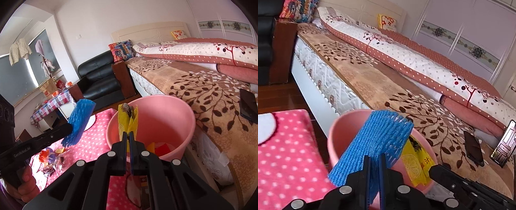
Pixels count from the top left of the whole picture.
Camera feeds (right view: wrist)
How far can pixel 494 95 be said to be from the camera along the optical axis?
114.0 cm

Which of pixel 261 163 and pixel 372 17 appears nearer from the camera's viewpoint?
pixel 261 163

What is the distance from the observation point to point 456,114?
592 mm

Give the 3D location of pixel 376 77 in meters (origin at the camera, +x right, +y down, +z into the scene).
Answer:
(-0.043, -0.109, 0.619)

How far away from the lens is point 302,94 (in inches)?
38.76

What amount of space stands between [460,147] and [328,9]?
5.186ft

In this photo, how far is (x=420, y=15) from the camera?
266.3 centimetres

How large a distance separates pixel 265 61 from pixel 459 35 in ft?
9.031

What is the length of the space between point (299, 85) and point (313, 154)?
3.194 feet

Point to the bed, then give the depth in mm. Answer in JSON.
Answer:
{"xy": [399, 93], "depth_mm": 560}

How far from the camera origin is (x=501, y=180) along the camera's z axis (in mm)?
342

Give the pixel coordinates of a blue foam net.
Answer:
(376,139)

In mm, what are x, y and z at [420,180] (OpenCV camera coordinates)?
(44, 95, 181)

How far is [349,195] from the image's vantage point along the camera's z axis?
0.224 ft

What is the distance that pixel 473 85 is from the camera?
563 mm

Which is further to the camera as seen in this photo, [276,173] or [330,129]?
[330,129]

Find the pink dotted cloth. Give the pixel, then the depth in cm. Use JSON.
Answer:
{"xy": [272, 155], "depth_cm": 19.0}

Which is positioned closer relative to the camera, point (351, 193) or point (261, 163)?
point (351, 193)

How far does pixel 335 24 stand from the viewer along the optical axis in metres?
1.088

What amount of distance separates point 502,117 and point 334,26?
1246mm
